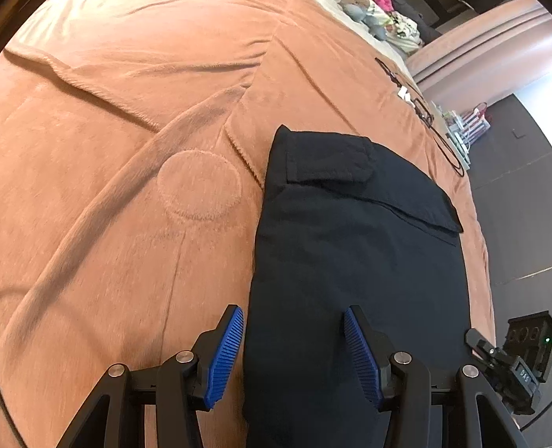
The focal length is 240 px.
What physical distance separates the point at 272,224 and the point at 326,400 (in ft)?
0.35

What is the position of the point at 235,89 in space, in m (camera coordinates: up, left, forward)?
(0.124, 0.038, 0.197)

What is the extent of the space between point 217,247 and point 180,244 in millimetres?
22

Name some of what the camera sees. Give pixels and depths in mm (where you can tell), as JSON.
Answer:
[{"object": "brown blanket", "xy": [131, 170], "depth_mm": 121}, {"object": "power strip", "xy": [529, 340]}]

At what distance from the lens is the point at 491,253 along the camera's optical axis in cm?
104.5

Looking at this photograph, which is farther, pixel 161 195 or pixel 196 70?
pixel 196 70

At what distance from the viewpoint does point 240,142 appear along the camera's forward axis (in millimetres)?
173

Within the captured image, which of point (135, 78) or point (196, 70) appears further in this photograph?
point (196, 70)

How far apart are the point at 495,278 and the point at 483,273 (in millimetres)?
870

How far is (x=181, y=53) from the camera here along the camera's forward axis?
0.602 feet

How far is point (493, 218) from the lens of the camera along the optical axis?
3.569 feet

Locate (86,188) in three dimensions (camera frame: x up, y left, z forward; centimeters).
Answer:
(2.2, 10.4, 10.4)

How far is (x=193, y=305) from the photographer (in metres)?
0.12

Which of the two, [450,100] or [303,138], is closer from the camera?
[303,138]

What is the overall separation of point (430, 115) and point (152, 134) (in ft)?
2.52

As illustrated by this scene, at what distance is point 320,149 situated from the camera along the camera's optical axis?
167mm

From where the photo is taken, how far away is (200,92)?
17.4 centimetres

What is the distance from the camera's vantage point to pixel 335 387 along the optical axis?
107mm
